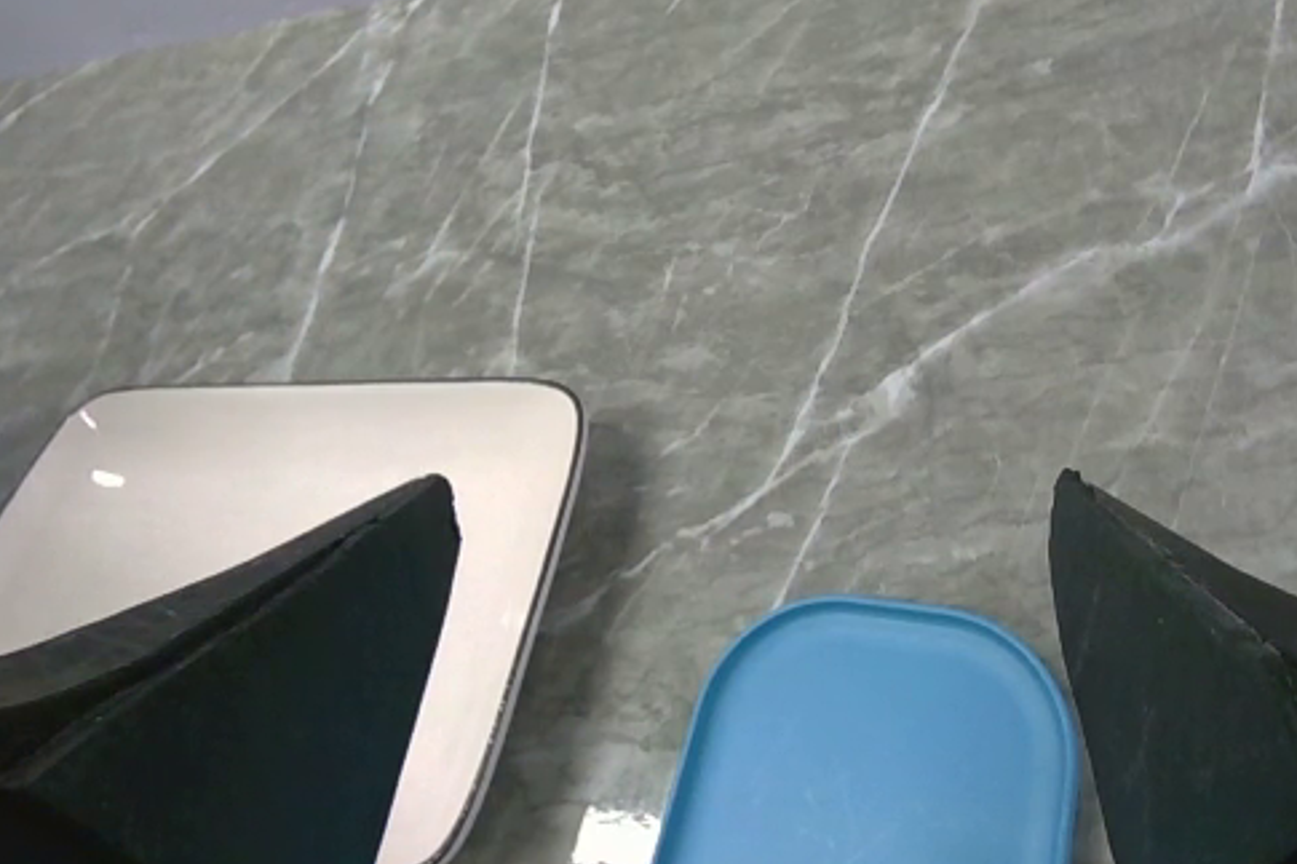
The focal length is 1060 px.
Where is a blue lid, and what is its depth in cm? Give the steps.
Position in the image: (857, 835)
Opposite edges: (669, 809), (1076, 809)
Size in pixels = 1076 - 669 = 407 px
Physical size ≈ 10.5 cm
Depth = focal length × physical size / size in pixels = 1060 × 10.5 / 407 = 27.3 cm
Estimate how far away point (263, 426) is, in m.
0.390
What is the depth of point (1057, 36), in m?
0.397
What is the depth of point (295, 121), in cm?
54.5
